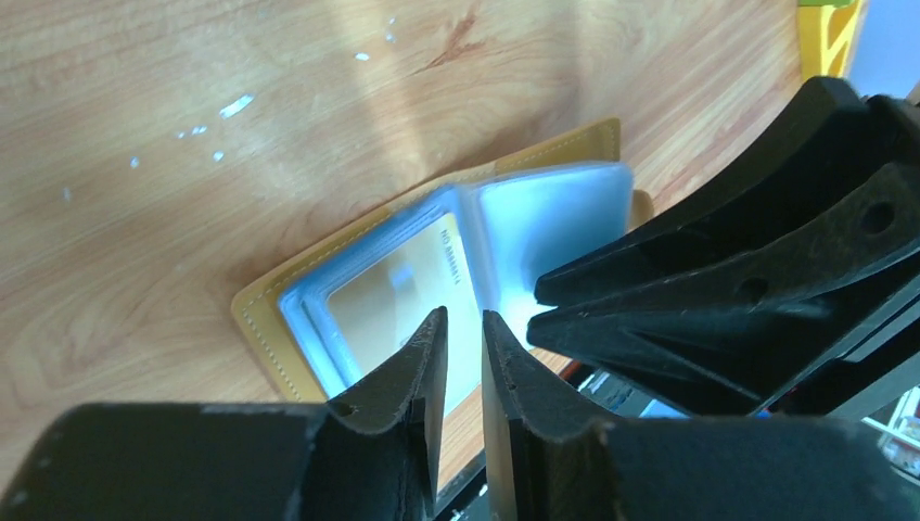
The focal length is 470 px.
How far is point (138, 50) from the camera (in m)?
0.10
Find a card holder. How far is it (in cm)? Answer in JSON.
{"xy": [311, 306], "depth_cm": 13.9}
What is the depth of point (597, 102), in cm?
21.7
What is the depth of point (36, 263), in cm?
10.2
